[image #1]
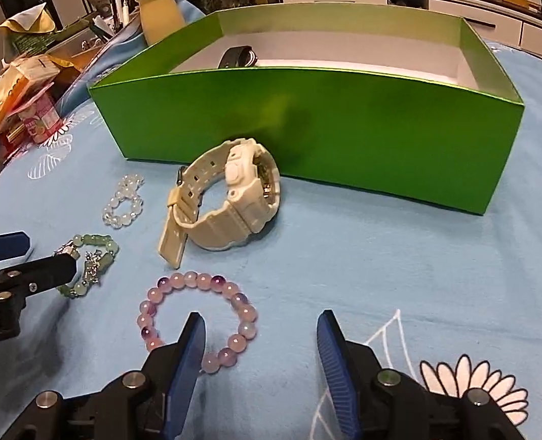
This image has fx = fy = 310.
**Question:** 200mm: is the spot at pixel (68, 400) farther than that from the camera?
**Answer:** Nope

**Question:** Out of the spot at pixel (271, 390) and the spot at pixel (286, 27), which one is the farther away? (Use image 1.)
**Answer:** The spot at pixel (286, 27)

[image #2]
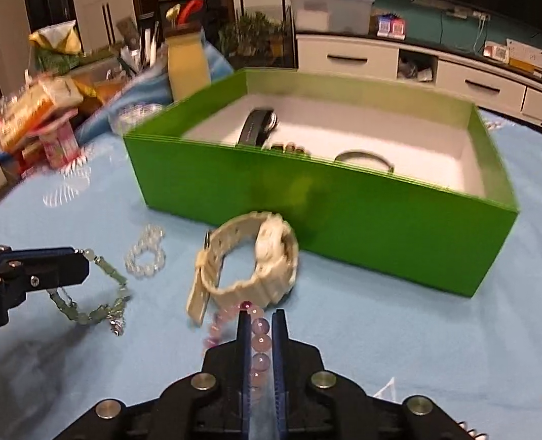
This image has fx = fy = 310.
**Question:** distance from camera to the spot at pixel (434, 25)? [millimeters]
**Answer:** Roughly 1538mm

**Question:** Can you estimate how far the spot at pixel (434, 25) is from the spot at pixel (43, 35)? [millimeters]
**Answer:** Roughly 2081mm

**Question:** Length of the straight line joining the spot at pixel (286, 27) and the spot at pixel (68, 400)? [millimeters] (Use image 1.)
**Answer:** Roughly 363mm

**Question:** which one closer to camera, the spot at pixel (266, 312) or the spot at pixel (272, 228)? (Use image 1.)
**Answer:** The spot at pixel (266, 312)

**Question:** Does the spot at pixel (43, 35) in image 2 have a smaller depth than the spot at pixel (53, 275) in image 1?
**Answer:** Nope

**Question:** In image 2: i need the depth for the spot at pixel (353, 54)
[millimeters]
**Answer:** Roughly 1597mm

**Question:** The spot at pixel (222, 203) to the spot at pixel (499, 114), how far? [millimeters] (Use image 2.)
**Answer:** Roughly 2040mm

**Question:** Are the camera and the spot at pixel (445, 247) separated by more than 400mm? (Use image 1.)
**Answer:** Nope

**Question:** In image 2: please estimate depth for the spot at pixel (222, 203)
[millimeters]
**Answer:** Roughly 221mm

